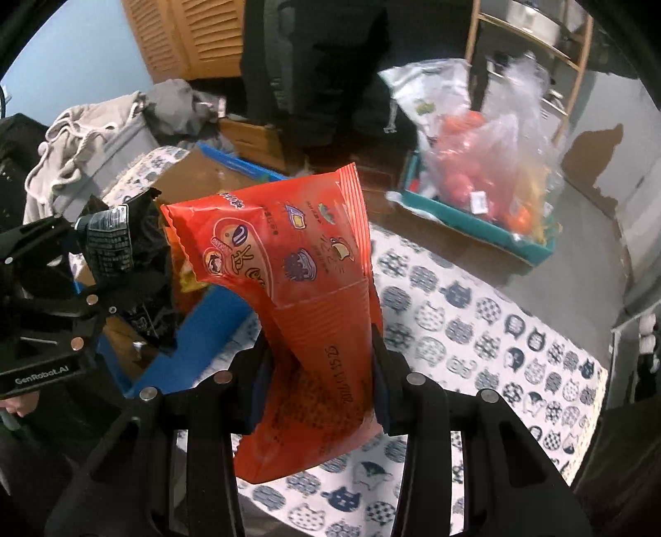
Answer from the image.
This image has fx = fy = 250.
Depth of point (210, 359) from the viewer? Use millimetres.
296 mm
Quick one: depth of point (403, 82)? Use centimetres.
37.1 cm
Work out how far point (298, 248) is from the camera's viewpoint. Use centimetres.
8.9 cm
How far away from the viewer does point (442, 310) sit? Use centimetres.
31.4 cm
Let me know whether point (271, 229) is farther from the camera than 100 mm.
no
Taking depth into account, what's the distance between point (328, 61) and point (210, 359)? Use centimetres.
54.3 cm
